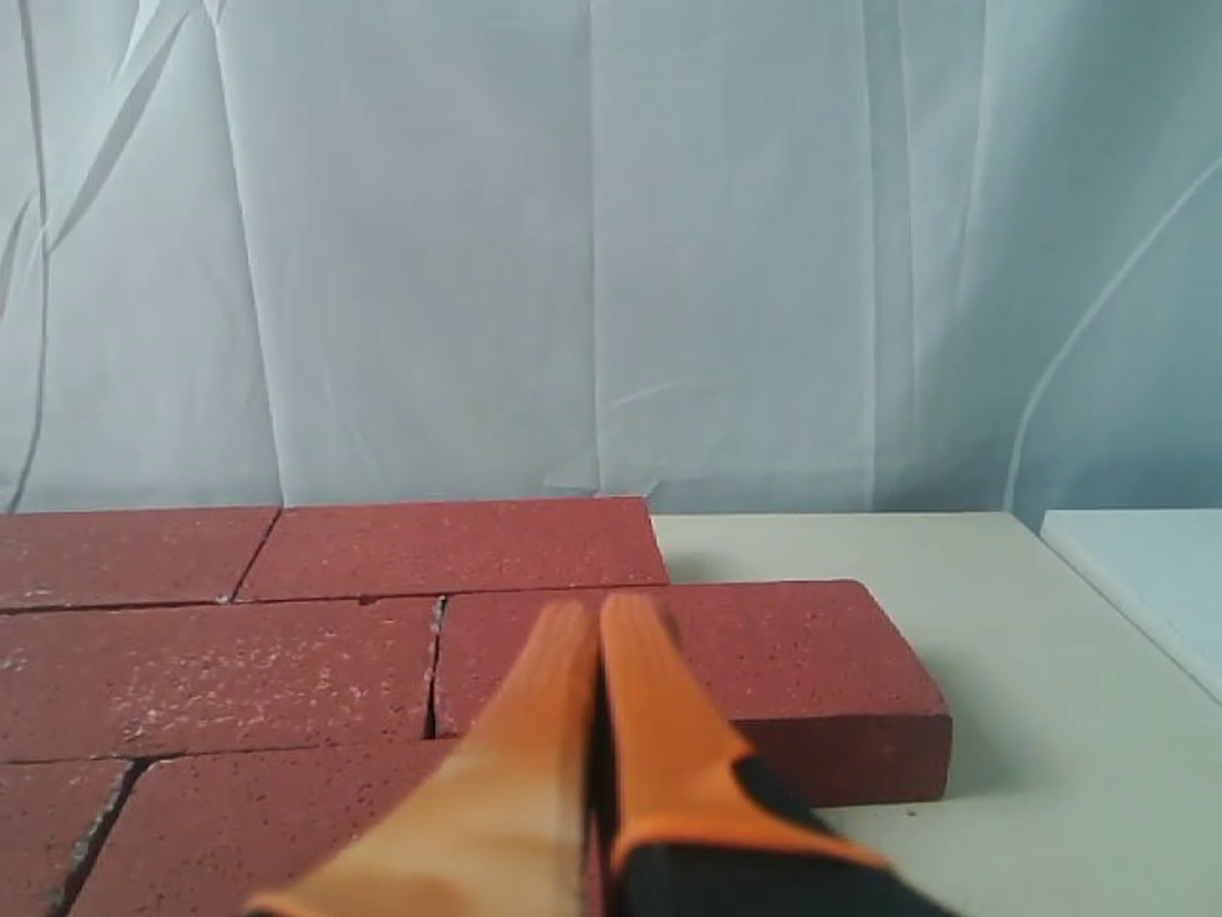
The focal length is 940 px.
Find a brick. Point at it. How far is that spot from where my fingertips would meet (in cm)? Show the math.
Where the fingertips would meet: at (605, 667), depth ≈ 12.0 cm
Brick: at (392, 549), depth ≈ 56.2 cm
Forward = object depth − fingertip depth = 56.2 − 12.0 = 44.2 cm
Right of the fingertips ≈ -12.9 cm
Down from the fingertips ≈ 4.7 cm
Straight-line distance = √(forward² + right² + down²) = √(44.2² + (-12.9)² + 4.7²) = 46.3 cm
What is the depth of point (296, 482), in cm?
74.1
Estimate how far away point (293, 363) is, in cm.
70.9
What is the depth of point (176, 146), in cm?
65.2
